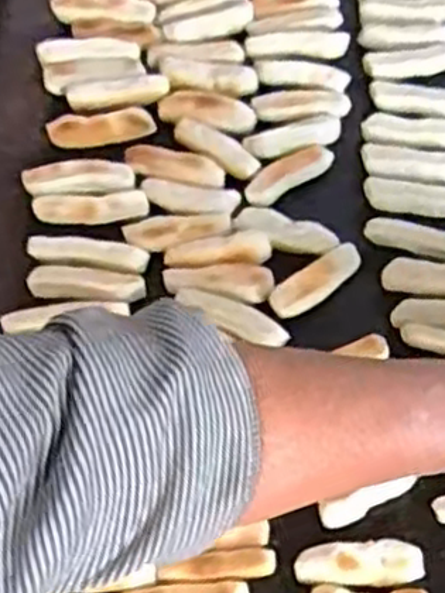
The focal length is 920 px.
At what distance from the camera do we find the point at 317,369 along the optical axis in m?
0.36

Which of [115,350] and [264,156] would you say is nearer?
[115,350]

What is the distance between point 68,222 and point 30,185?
0.116ft

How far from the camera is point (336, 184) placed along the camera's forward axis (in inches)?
23.82

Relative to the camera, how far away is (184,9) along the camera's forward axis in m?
0.71

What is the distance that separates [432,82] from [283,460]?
39.4 centimetres

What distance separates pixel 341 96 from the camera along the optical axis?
644mm

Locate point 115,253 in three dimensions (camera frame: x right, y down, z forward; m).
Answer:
(-0.064, -0.026, 0.584)

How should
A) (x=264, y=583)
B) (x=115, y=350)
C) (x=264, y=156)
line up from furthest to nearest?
(x=264, y=156) > (x=264, y=583) > (x=115, y=350)

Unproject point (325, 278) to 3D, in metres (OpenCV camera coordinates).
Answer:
(0.062, -0.011, 0.553)

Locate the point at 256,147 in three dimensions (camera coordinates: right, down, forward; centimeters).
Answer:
(2.4, -9.8, 62.4)

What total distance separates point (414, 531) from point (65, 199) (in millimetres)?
311

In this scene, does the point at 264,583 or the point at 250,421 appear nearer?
the point at 250,421

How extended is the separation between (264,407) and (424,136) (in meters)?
0.34

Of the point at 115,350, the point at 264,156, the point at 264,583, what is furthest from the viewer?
the point at 264,156

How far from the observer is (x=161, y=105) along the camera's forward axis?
2.143 ft

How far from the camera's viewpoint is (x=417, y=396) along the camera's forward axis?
0.36 meters

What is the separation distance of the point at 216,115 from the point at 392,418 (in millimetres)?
339

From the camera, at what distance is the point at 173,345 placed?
33.0 cm

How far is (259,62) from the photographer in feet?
2.19

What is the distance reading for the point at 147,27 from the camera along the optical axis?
2.315 ft

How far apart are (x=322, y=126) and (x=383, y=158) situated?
5.1 cm
